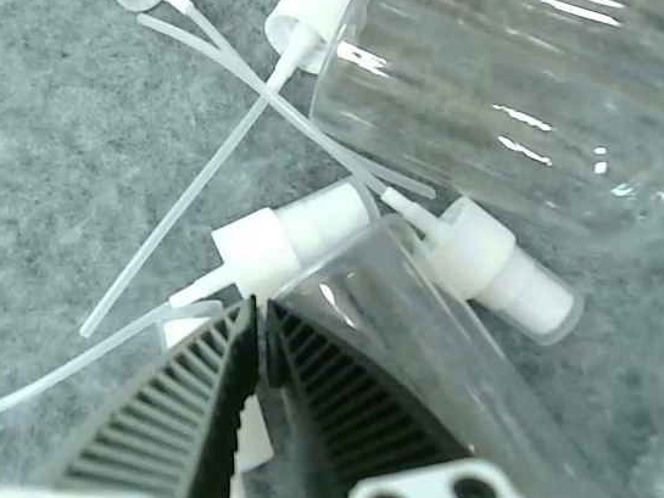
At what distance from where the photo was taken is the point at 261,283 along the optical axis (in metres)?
0.134

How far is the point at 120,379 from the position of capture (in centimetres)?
13.6

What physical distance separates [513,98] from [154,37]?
95 mm

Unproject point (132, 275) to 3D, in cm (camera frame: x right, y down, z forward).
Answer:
(-5.1, 0.7, 13.9)

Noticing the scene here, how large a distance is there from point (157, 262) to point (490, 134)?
8.9cm

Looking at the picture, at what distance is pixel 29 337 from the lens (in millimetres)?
135

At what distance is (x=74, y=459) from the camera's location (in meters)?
0.083

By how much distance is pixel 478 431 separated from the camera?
12.9cm

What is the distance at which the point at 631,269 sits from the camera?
147 millimetres

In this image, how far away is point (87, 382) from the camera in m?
0.134

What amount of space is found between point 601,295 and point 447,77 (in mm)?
69

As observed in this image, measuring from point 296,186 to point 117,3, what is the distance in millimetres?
71

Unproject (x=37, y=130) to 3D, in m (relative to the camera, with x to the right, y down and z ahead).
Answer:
(-0.078, -0.031, 0.143)

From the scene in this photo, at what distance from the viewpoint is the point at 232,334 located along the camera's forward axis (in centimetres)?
11.4

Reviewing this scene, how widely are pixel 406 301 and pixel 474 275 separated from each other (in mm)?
18

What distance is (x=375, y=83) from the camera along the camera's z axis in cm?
13.5

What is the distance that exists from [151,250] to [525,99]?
100mm

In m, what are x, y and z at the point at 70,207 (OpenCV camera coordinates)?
(-0.068, -0.011, 0.140)
